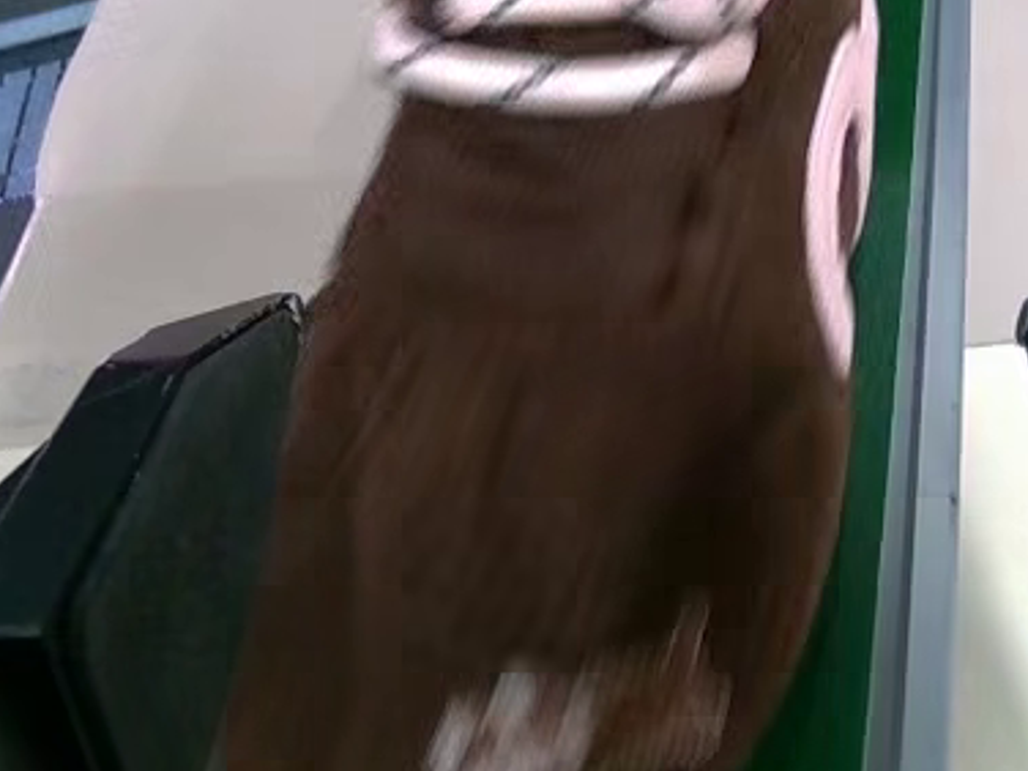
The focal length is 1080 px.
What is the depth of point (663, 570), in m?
0.120
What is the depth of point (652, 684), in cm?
11.6
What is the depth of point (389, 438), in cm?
13.0
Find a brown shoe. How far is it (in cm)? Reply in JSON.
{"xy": [561, 471], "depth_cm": 12.4}
